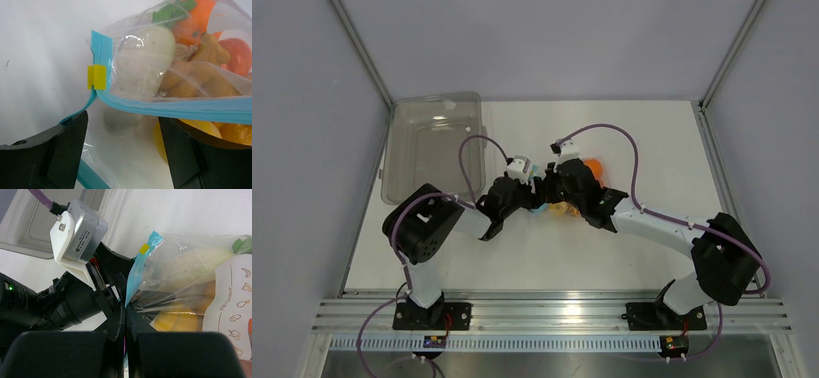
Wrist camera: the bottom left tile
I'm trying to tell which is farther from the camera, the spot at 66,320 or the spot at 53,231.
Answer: spot at 66,320
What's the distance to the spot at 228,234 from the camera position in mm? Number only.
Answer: 266
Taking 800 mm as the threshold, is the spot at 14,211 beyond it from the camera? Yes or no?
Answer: no
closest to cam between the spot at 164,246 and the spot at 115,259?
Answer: spot at 115,259
